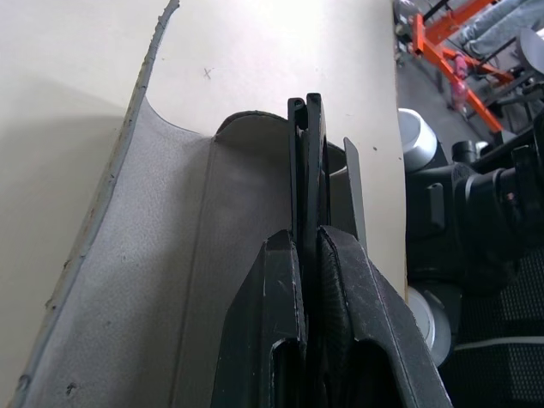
Which has the larger distance to the camera, the spot at pixel [523, 236] or the spot at pixel [30, 289]?
the spot at pixel [523, 236]

Compared with the table near [50, 186], is the spot at pixel [497, 285] farther from the camera? Reply YES or NO.
YES

distance camera the spot at pixel [319, 122]
about 10.6 cm

The spot at pixel [167, 287] is further than the spot at pixel [315, 270] by how much?
about 2.5 cm

does the spot at pixel [80, 344] exceed 4.3 cm in distance from the camera
Reply YES or NO.
YES

Could you work out the distance between the spot at pixel [523, 236] and the spot at pixel [167, 287]?
about 28.2 cm

Please give distance of the spot at pixel [30, 289] from the table near [50, 186].
about 3.2 cm

